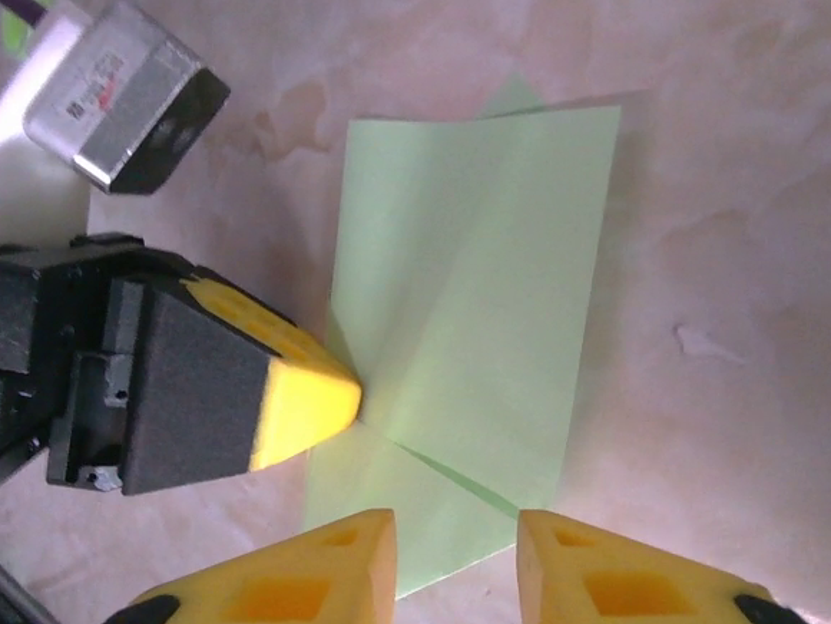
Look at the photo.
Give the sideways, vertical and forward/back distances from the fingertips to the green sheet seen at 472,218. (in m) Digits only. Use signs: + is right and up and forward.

[0.005, 0.029, 0.093]

